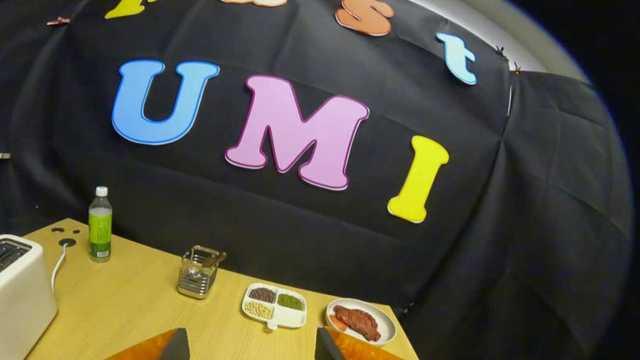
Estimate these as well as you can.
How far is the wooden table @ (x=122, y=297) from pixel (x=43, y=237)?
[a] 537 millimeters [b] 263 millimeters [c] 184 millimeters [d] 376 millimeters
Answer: d
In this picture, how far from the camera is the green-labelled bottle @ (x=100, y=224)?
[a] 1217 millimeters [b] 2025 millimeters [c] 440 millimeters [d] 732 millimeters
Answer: c
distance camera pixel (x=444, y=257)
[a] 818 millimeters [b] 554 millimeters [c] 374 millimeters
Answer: a
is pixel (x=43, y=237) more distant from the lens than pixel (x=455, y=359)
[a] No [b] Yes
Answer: a
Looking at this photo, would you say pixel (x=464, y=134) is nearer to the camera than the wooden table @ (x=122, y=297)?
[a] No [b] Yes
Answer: a
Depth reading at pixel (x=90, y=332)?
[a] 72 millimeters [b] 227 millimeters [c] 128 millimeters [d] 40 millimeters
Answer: b
